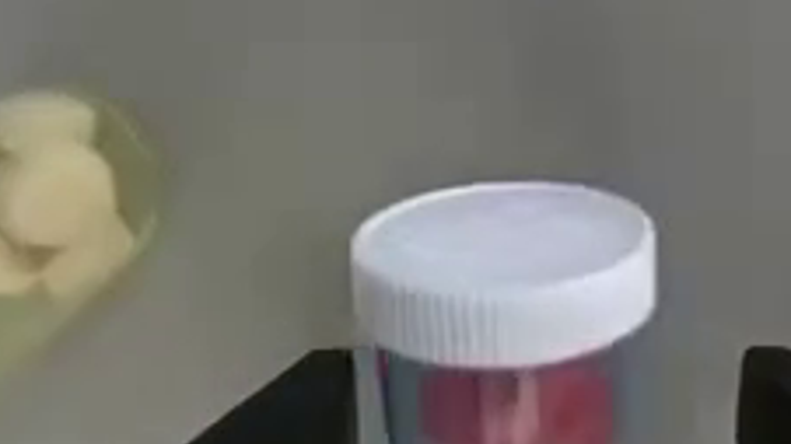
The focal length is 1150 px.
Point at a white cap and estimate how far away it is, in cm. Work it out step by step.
Position in the image: (509, 270)
Endpoints: (355, 276), (652, 276)
Size in pixels = 652 - 355 = 297 px
Actual size ≈ 2.5 cm
Distance = focal length × actual size / size in pixels = 1150 × 2.5 / 297 = 9.7 cm
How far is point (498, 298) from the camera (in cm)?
9.3
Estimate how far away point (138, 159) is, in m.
0.119
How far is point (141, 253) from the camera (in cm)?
12.4
